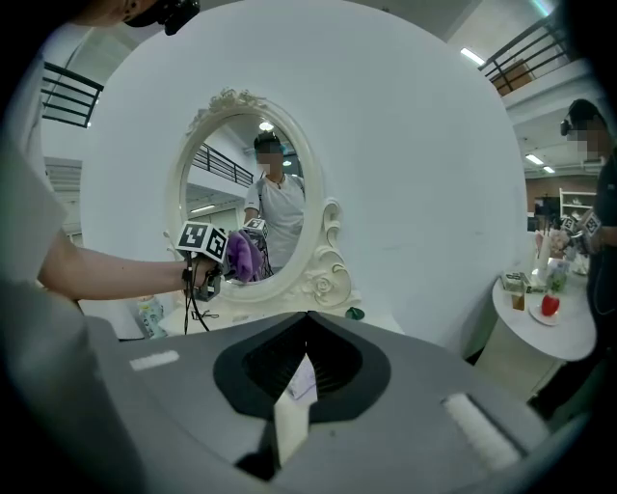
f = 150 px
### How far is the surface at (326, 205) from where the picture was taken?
About 37.4 cm from the camera.

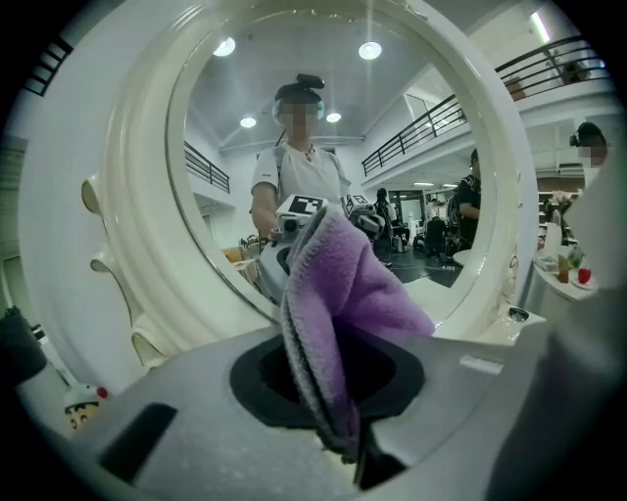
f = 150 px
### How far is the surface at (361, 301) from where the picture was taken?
About 10.2 cm from the camera.

